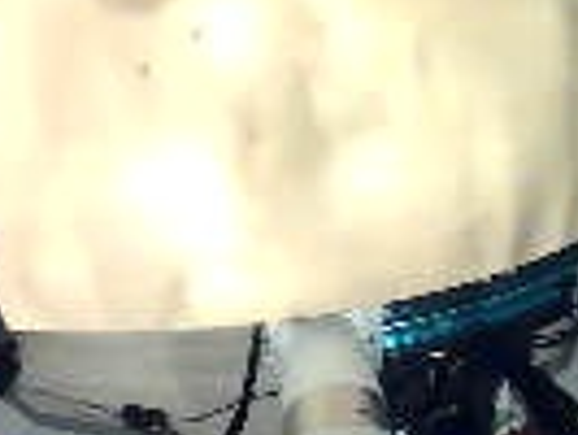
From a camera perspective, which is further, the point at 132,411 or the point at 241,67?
the point at 132,411

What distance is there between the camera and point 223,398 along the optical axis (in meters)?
1.34

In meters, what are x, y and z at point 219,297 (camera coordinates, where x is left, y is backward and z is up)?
(0.068, -0.334, -0.085)

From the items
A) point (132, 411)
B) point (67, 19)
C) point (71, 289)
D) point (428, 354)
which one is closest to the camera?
point (67, 19)

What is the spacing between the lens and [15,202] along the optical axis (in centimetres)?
28.1

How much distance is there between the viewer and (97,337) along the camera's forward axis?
1204 mm

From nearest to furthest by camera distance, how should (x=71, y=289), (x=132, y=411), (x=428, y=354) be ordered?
(x=71, y=289), (x=428, y=354), (x=132, y=411)

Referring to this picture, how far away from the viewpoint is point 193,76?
26.1cm

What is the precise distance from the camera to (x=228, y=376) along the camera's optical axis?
1.30 meters

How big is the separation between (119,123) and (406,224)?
0.945 ft

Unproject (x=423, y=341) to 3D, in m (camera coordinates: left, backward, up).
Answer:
(-0.184, -0.430, -0.160)

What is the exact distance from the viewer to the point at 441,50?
27.3 centimetres

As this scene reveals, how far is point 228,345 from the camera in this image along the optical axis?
1.24 m

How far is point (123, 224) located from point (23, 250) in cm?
15.1

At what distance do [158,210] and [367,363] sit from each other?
25.7 cm

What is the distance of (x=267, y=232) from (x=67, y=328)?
287 mm

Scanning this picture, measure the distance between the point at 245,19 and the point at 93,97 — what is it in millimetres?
161

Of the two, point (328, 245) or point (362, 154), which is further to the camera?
point (328, 245)

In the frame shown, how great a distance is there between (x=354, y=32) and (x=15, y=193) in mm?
390

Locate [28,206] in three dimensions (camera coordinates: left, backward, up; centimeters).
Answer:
(28.6, -28.4, 0.7)

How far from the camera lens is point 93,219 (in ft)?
0.97

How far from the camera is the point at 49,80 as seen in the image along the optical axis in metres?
0.24

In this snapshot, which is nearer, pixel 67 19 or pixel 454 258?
pixel 67 19
